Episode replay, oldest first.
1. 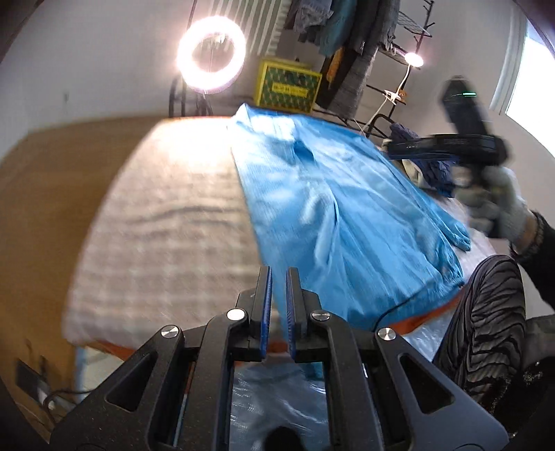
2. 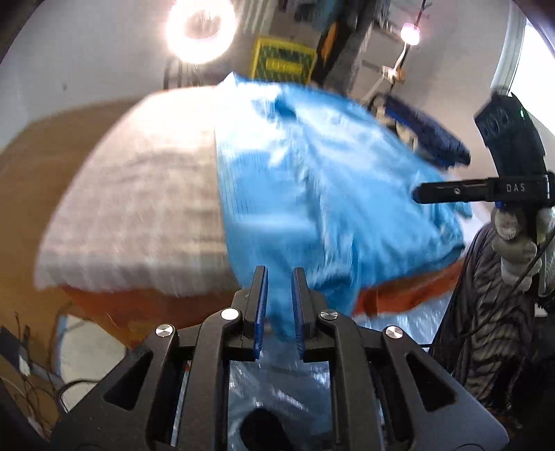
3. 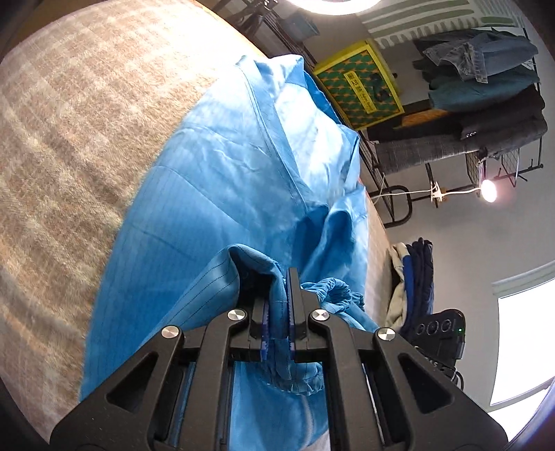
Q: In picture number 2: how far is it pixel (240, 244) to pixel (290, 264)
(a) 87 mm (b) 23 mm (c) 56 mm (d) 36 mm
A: c
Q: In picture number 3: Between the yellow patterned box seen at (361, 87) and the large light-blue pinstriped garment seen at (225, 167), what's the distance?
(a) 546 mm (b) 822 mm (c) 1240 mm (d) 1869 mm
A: b
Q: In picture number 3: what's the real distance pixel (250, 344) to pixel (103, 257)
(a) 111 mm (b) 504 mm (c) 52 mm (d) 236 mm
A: a
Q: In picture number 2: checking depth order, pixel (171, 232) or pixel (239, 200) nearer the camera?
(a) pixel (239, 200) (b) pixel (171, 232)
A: b
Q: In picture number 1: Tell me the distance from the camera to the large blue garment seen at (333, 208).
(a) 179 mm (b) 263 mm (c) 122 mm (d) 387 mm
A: d
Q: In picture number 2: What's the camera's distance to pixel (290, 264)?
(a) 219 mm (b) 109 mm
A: a
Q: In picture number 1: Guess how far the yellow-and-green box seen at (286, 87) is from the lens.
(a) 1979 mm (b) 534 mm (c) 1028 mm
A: c
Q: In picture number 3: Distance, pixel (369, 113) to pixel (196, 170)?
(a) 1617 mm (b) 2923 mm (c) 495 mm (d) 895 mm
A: d
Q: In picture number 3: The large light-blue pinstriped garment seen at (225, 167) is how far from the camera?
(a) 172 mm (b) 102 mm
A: a
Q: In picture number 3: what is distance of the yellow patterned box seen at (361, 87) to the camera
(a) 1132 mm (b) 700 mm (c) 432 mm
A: b
